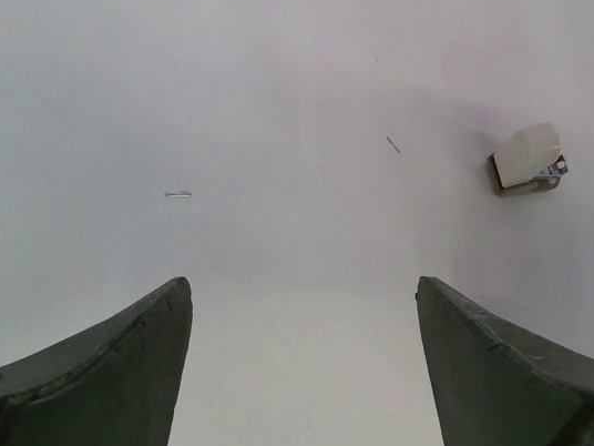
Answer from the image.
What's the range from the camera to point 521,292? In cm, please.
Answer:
30.3
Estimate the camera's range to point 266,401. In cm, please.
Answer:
22.6
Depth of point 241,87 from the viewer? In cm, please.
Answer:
26.7
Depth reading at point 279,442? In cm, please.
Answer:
22.4
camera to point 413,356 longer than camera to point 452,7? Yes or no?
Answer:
no
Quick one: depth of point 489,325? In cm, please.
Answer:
10.0
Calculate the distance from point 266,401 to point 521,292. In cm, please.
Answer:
18.1
